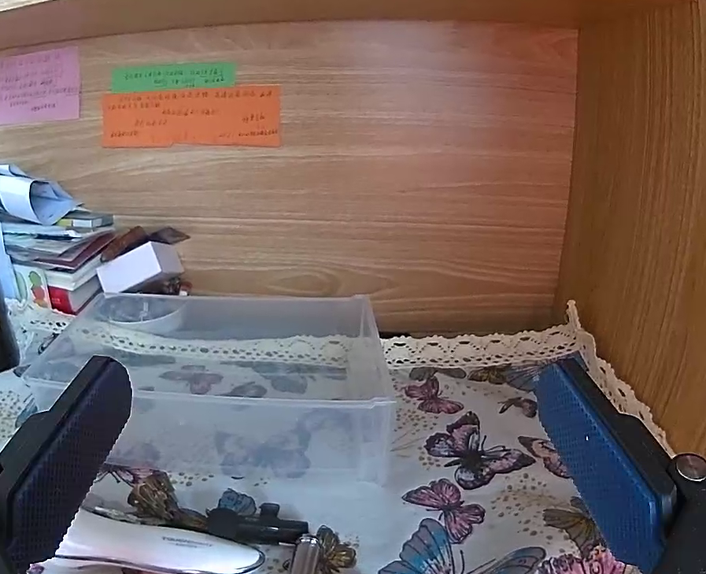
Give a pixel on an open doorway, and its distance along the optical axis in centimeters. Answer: no open doorway in this image
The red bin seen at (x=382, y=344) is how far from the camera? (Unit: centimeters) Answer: not in frame
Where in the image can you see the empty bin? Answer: (x=219, y=377)
